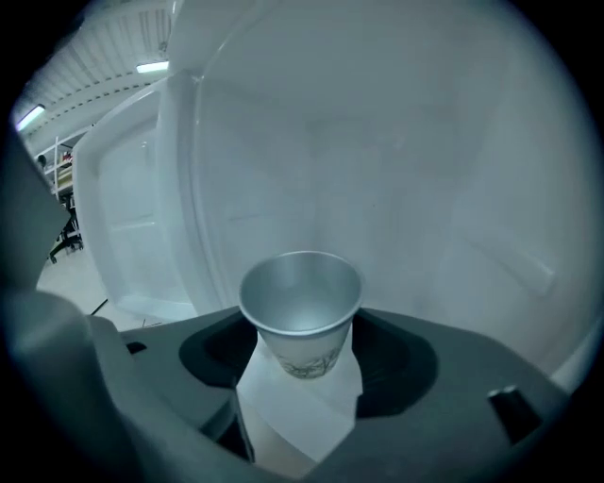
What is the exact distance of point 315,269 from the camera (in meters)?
0.10

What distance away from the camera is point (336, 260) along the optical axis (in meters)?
0.10

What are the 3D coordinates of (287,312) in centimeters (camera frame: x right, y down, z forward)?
(-1.2, 5.5, 10.1)

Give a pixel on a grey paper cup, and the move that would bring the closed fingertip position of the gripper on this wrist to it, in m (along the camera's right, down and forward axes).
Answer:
(303, 307), offset (0.007, -0.002, -0.003)

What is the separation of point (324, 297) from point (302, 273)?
25 millimetres

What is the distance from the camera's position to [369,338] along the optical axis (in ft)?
0.20

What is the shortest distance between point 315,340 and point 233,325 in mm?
40

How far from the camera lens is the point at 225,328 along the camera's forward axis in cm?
5.4

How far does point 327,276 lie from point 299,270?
0.02 metres

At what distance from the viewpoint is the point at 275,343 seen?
6.5 cm

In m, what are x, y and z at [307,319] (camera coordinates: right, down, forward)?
(0.003, 0.062, 0.104)

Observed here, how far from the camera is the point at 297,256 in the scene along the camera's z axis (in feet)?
0.33

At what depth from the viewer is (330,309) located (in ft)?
0.33

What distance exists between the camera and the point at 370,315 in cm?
6.4
